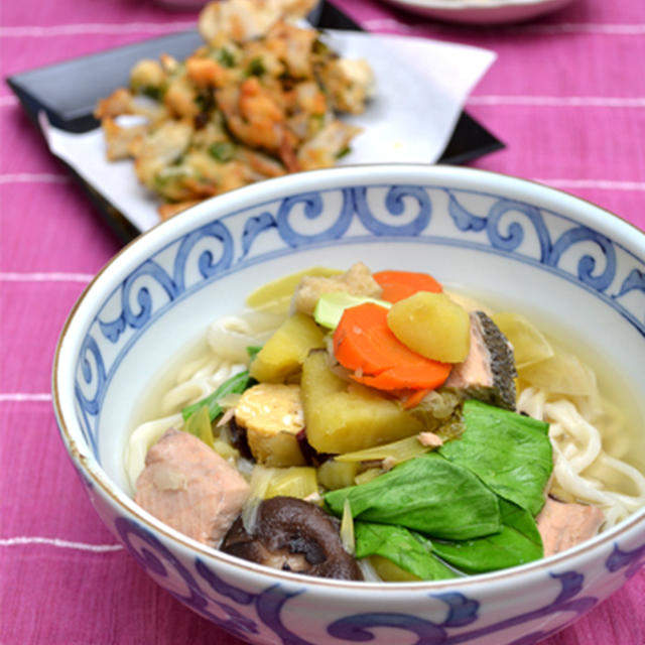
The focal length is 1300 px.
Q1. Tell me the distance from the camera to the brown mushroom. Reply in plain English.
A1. Approximately 0.370 meters.

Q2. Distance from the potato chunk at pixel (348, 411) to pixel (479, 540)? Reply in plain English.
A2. Around 0.054 meters.

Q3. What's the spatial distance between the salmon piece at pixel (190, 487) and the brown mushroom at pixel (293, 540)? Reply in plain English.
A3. I get 0.036 meters.

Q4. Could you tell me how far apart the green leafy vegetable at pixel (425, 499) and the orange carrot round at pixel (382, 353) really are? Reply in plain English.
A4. I'd say 0.049 meters.

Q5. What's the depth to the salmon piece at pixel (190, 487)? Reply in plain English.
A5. That's 0.382 meters.

